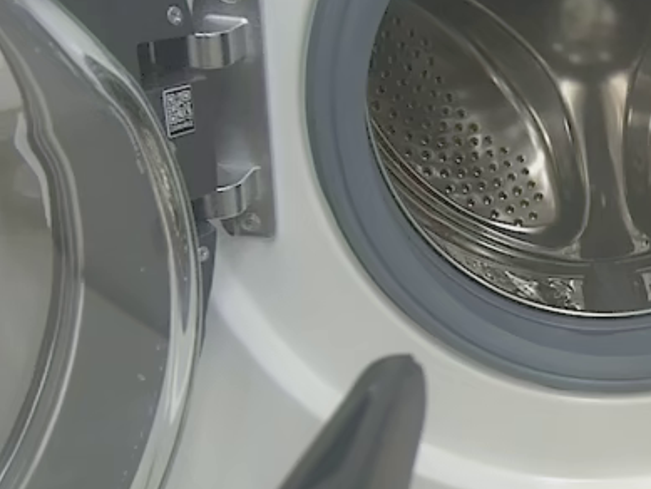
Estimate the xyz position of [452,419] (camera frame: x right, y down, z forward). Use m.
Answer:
(0.073, 0.106, 0.510)

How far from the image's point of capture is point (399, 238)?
1.506 ft

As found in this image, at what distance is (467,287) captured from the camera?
0.487 metres

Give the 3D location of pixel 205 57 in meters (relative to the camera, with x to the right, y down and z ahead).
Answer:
(-0.050, -0.081, 0.400)

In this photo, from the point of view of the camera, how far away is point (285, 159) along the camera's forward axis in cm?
44.9

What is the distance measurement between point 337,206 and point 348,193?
0.034 ft

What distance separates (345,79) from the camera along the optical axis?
16.50 inches

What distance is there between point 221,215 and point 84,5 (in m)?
0.134

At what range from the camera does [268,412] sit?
1.651 ft

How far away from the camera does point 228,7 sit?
0.415 meters

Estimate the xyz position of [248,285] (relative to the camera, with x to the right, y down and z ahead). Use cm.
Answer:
(-3.9, 2.2, 48.7)

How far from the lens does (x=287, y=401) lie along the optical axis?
19.60 inches

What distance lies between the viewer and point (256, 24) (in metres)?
0.416

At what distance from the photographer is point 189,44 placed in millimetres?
389

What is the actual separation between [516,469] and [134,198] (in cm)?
32.2
